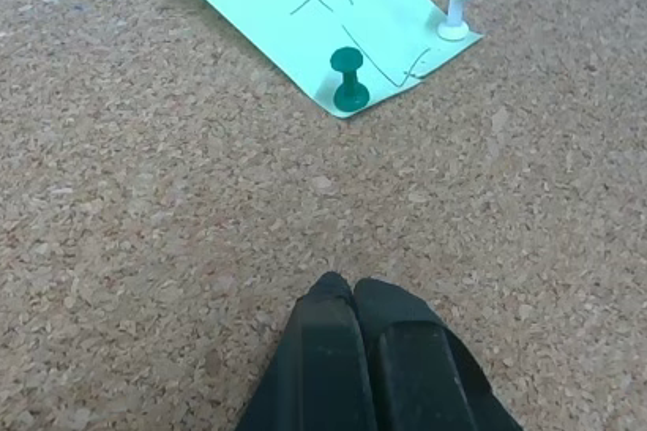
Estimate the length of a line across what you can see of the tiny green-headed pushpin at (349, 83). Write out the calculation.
True span ≈ 1.4 cm
Endpoints: (347, 47), (352, 110)
Span in pixels = sqrt((352 - 347)^2 + (110 - 47)^2) = 63 px
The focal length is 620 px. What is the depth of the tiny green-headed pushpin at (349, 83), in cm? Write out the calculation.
Depth = focal length * true span / span in pixels = 620 * 1.4 / 63 = 13.8 cm
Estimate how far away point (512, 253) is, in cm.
11.7
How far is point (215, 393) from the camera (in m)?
0.095
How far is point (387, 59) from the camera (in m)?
0.147
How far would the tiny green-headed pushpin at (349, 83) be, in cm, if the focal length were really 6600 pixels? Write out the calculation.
Depth = focal length * true span / span in pixels = 6600 * 1.4 / 63 = 146.7 cm
